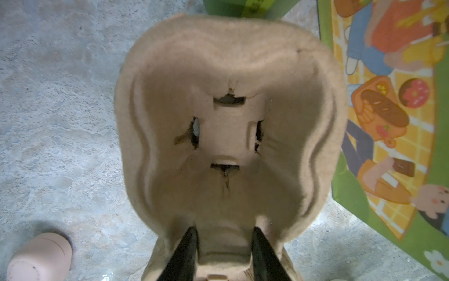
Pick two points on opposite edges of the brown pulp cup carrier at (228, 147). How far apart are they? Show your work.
True size ≈ 10.4 cm
Edges: (120, 148), (340, 147)
Size in the image = √((340 − 120)² + (148 − 147)²) = 220 px
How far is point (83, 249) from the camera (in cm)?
17.0
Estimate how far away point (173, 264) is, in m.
0.065
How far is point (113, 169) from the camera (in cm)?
15.4
